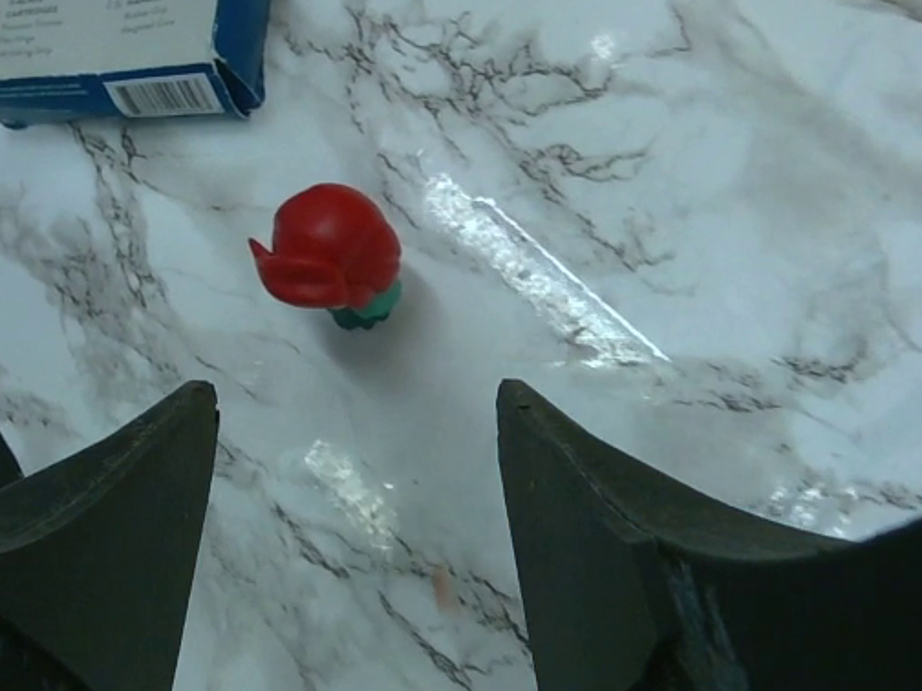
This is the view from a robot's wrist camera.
Exercise: find the lateral displacement from the fingertips to the small red round toy seen at column 332, row 260.
Answer: left 0.6 centimeters
how far forward must the claw go to be level with the small red round toy seen at column 332, row 260
Options: 4.2 centimeters | 2.2 centimeters
Answer: 4.2 centimeters
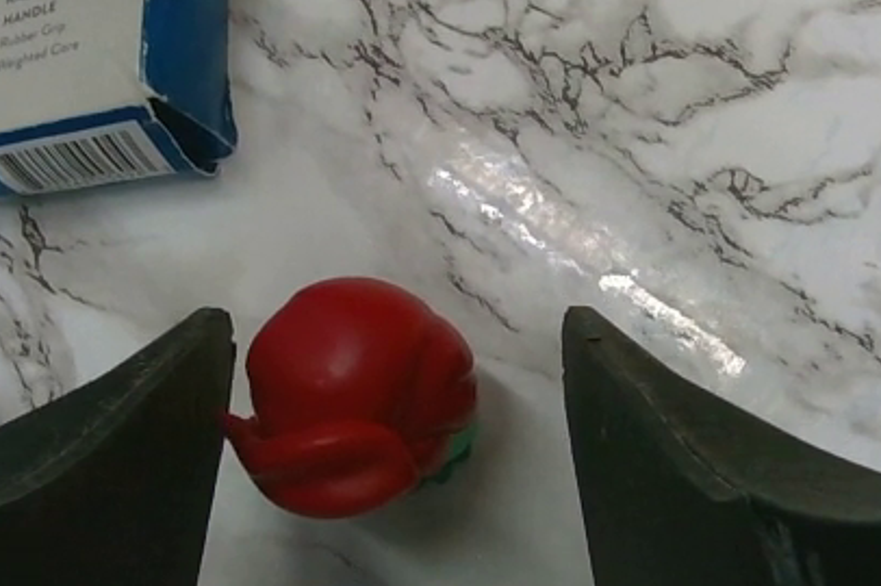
Exercise: find the lateral displacement from the fingertips to the small red round toy seen at column 363, row 383.
Answer: left 0.3 centimeters
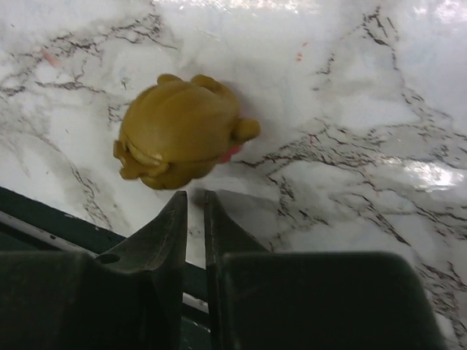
Exercise: find the lateral displacement from the fingertips to the toy seen at column 183, row 127.
Answer: left 0.2 centimeters
